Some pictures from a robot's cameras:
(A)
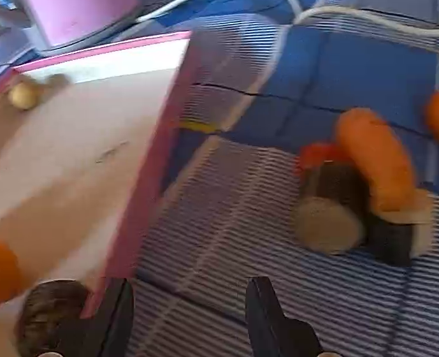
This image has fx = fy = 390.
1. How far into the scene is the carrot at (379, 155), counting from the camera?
The camera is 0.167 m from the carrot at (379, 155).
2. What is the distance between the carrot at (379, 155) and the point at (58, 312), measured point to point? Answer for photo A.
roughly 0.152 m
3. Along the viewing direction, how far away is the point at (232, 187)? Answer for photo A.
It's roughly 0.215 m from the lens.
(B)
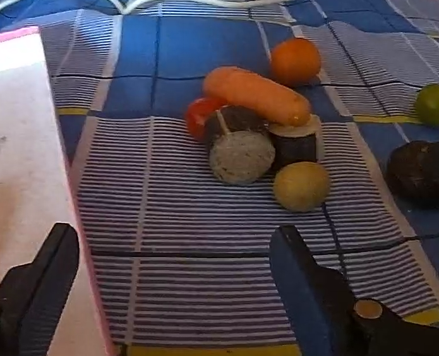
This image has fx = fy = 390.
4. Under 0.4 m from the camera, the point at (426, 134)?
Yep.
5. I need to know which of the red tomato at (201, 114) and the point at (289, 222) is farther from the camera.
The red tomato at (201, 114) is more distant.
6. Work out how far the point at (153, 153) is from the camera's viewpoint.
Roughly 0.220 m from the viewpoint.
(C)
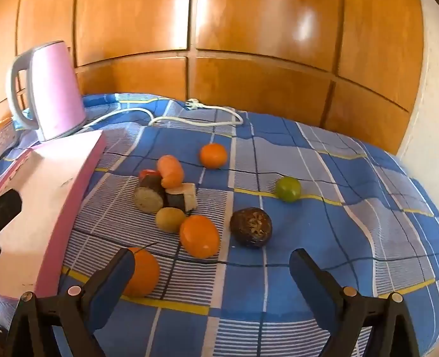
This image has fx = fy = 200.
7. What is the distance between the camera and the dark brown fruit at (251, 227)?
Looks like 0.172 m.
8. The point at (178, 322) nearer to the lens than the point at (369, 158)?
Yep.
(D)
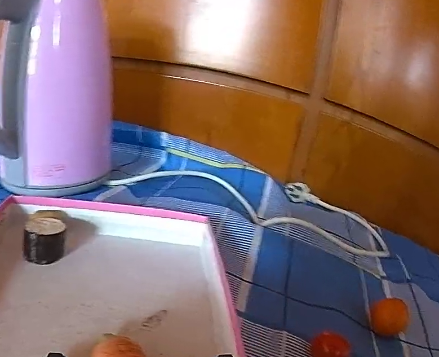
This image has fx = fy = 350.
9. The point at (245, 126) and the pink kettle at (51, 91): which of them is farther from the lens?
I think the point at (245, 126).
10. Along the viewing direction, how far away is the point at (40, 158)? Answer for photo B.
Roughly 0.202 m.
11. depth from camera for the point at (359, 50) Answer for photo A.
Close to 0.284 m.
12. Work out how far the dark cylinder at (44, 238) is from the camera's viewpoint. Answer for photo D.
Close to 0.235 m.
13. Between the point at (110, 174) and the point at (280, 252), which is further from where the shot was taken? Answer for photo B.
The point at (110, 174) lies farther out.
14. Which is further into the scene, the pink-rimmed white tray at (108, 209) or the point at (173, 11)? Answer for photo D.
The point at (173, 11) is farther.
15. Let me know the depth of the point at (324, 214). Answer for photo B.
Depth: 0.197 m.
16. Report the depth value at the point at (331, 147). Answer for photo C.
0.392 m or so.
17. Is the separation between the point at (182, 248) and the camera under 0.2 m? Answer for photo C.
Yep.
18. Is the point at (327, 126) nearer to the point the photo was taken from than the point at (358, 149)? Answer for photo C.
Nope.
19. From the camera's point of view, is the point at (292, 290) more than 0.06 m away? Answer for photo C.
Yep.
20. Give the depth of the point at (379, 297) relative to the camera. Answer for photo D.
Estimated at 0.338 m.
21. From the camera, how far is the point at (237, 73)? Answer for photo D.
It's about 0.522 m away.
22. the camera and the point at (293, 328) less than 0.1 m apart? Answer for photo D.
Nope.
